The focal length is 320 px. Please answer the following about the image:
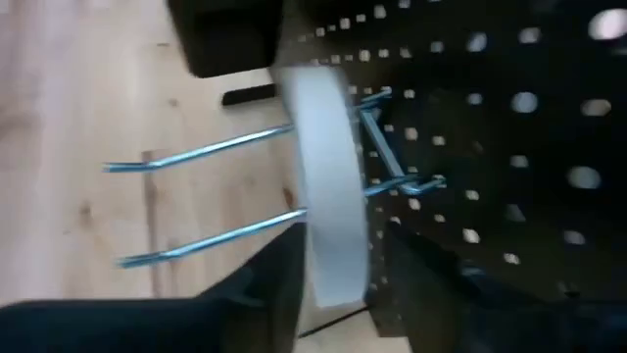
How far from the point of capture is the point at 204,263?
0.936 ft

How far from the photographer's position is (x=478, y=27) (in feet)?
0.319

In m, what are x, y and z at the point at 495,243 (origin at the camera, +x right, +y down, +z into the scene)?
(0.065, 0.023, 0.112)

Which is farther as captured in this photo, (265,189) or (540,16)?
(265,189)

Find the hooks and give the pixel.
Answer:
(205, 152)

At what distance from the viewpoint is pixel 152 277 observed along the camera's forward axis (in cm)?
27.3

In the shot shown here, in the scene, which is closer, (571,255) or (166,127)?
(571,255)

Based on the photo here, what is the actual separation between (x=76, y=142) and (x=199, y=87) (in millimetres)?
138

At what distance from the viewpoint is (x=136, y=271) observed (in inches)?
10.78

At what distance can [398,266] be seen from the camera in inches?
3.49

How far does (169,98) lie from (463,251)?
0.345 metres

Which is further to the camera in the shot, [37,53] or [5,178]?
[37,53]

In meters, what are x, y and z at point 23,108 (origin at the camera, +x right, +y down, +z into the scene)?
(-0.305, -0.073, 0.330)

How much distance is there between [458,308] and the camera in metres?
0.060

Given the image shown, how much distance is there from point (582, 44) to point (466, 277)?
0.063 meters

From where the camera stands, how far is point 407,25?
124 millimetres

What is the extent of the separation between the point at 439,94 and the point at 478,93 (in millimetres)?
17

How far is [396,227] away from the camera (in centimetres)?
9.9
